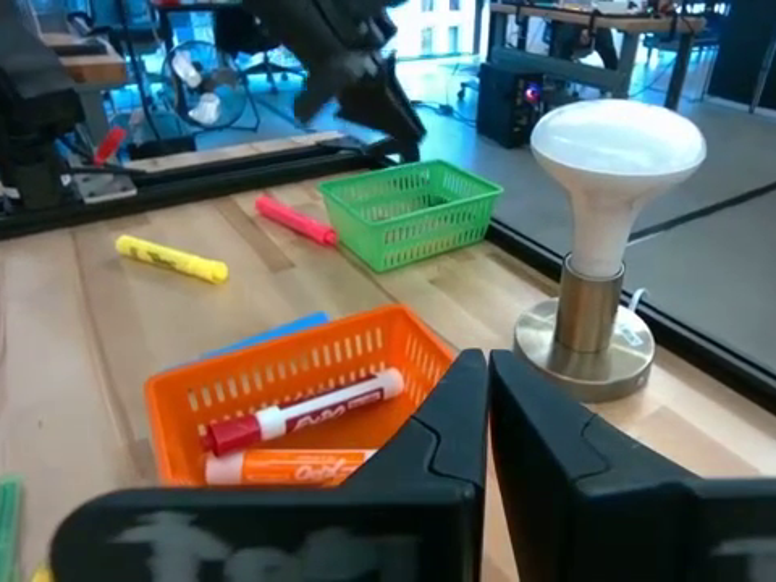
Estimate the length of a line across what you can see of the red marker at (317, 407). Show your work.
Actual span: about 11.7 cm
Edge pixels: (204, 443), (403, 381)
Span in pixels = sqrt((403 - 204)^2 + (443 - 381)^2) = 208 px
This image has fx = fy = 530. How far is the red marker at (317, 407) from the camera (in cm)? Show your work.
Distance from the camera = focal length * actual span / span in pixels = 530 * 11.7 / 208 = 29.8 cm
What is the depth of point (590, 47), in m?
3.402
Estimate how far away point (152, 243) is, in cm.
51.5
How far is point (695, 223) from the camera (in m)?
2.635
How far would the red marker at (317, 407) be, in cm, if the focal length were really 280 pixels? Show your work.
Distance from the camera = focal length * actual span / span in pixels = 280 * 11.7 / 208 = 15.8 cm
